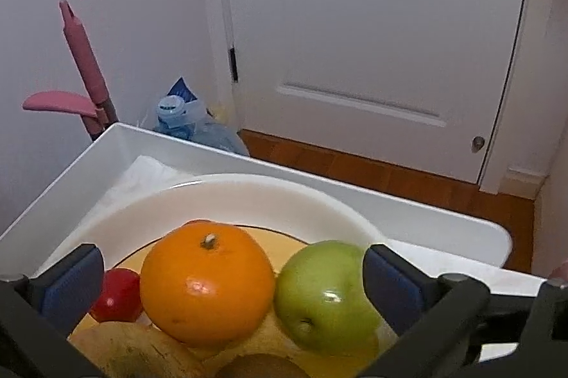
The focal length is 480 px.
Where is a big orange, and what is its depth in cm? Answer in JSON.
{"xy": [207, 277], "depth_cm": 19.3}
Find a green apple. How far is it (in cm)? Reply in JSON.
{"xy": [325, 312], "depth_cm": 19.8}
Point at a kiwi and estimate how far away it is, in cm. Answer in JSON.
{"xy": [246, 367], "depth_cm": 18.8}
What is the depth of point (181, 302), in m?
0.191
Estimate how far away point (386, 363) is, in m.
0.063
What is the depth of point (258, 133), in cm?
153.5
